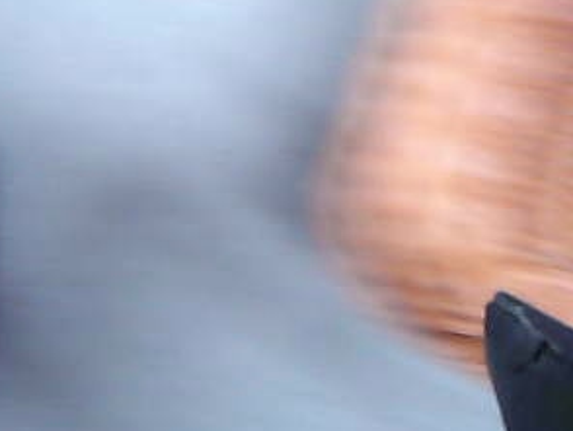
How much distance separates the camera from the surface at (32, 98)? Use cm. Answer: Looks like 40.7 centimetres.
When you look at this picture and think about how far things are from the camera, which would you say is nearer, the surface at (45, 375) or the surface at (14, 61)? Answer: The surface at (45, 375) is the nearer one.
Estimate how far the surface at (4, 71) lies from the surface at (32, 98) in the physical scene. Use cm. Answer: Somewhere around 2.2 centimetres.
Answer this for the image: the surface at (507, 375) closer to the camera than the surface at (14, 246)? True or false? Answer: True.
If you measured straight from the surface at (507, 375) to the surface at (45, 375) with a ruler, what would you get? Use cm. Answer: Approximately 27.3 centimetres.
